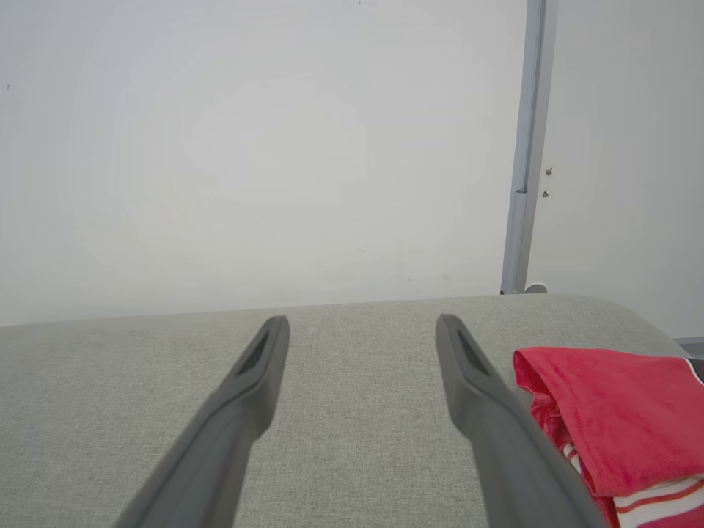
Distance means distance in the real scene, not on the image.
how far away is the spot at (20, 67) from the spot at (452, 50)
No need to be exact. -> 61 centimetres
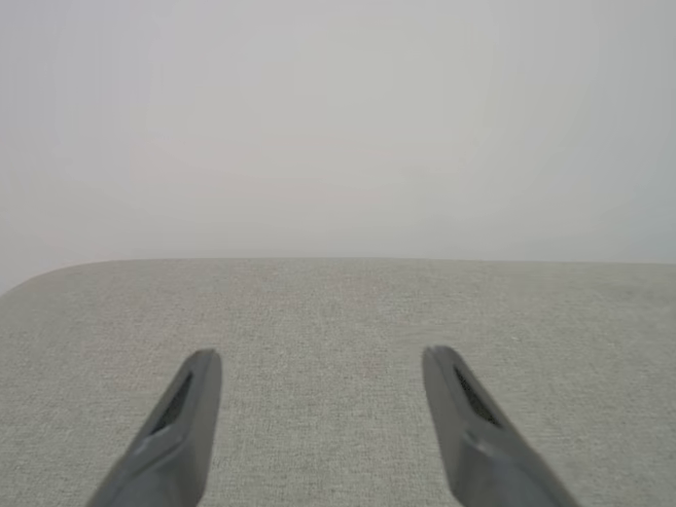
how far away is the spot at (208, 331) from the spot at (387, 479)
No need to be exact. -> 19 centimetres
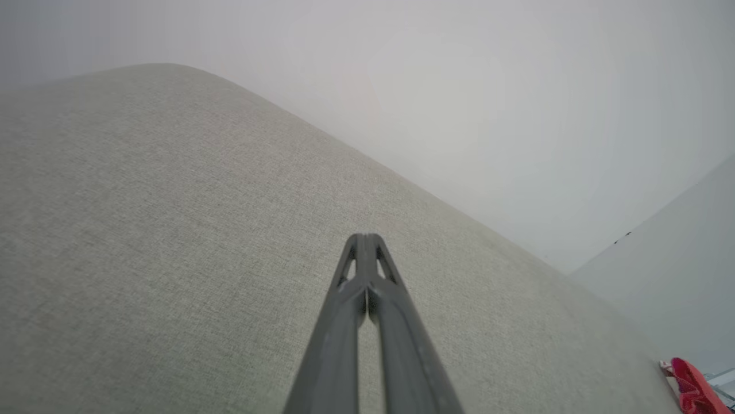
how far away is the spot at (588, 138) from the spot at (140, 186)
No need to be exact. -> 75 centimetres
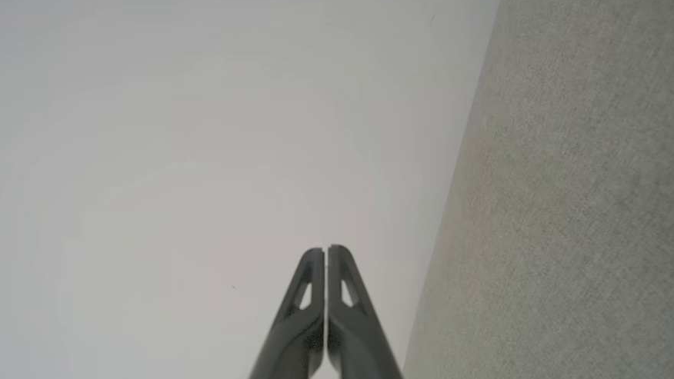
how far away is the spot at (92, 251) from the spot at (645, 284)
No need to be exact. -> 67 centimetres
